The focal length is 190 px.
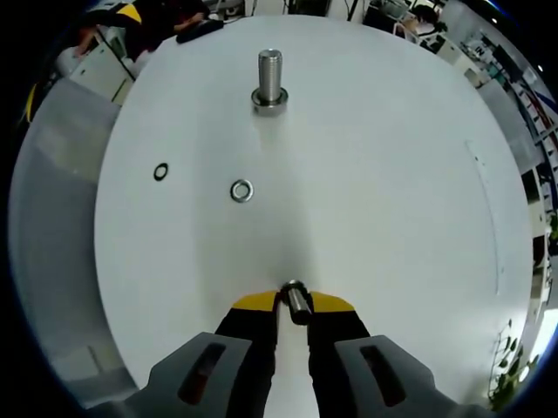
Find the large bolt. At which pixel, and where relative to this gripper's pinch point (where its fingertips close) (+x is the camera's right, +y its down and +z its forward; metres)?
[270, 79], offset (-0.016, -0.174, 0.000)

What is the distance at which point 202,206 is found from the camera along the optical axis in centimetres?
14.2

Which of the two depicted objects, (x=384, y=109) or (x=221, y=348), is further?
(x=384, y=109)

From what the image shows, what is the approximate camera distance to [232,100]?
0.169 m

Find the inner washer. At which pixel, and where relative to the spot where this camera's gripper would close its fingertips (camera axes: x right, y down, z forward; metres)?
(242, 189), offset (-0.038, -0.081, 0.021)

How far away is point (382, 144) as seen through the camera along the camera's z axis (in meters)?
0.167

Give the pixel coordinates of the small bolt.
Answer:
(293, 292)

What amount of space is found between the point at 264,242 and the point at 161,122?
0.596ft

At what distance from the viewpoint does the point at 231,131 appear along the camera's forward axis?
159 mm

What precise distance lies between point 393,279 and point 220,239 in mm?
151

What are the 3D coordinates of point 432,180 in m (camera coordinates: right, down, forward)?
(0.169, -0.038, 0.162)

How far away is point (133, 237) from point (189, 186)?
0.077 metres

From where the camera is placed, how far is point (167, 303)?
0.121 metres

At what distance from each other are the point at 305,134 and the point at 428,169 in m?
0.151

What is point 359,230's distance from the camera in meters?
0.144

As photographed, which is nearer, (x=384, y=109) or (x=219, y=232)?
(x=219, y=232)

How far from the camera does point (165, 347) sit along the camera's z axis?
0.360 ft

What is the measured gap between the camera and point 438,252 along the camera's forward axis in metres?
0.144

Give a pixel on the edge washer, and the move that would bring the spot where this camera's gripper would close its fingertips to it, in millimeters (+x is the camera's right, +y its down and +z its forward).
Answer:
(159, 172), offset (-125, -101, 21)

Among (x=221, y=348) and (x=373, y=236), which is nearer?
(x=221, y=348)

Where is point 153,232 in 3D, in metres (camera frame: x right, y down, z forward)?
(-0.117, 0.017, 0.134)
